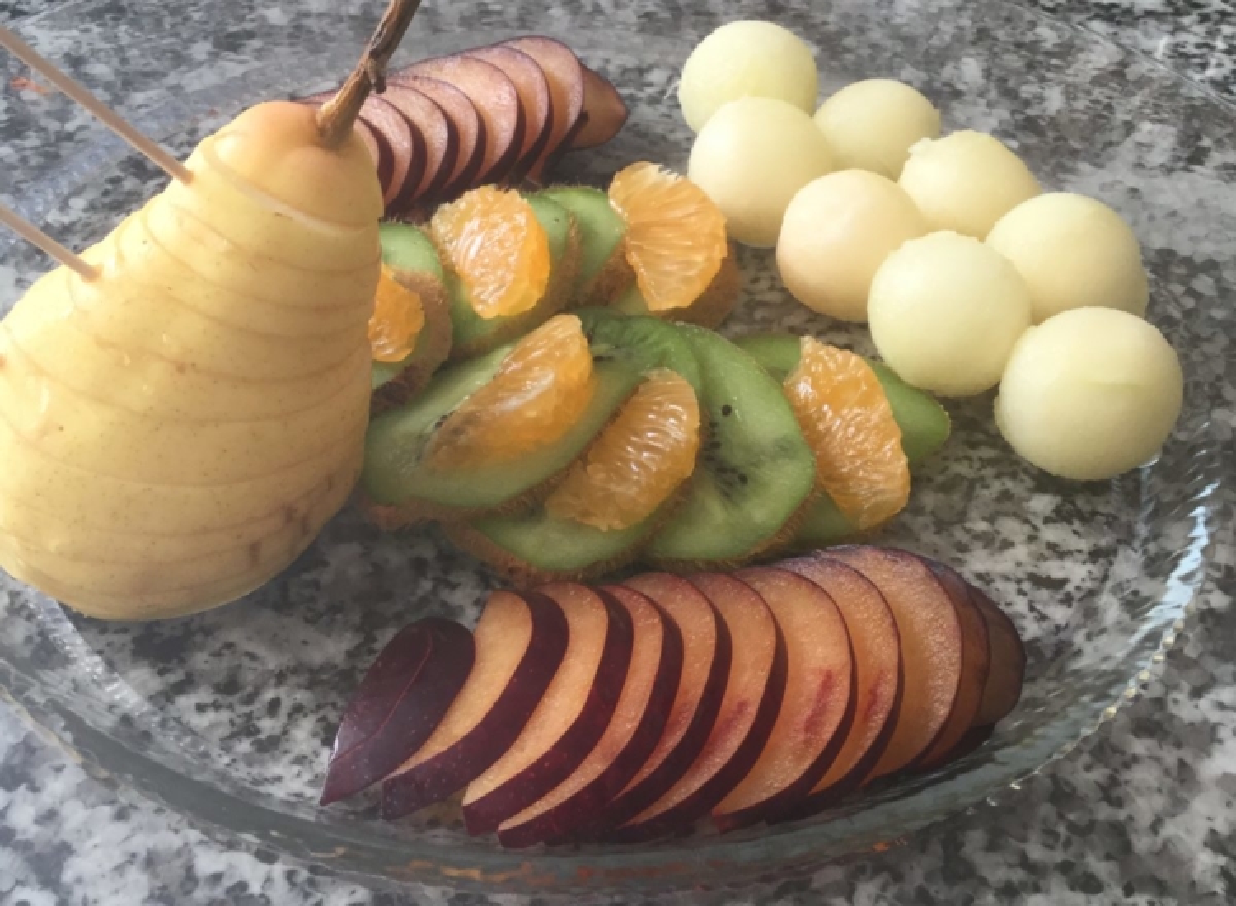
How far off is the melon ball at x=1090, y=394 from the mandarin orange segment at x=851, y=434?
Options: 9 centimetres | 20 centimetres | 44 centimetres | 4 centimetres

4 centimetres

From where this photo was taken, how far away is the mandarin orange segment at x=851, y=434?
Options: 8 centimetres | 29 centimetres | 16 centimetres

29 centimetres

Could you estimate how far the melon ball at x=1090, y=394 is from the camera?
Options: 48 centimetres | 30 centimetres

30 centimetres

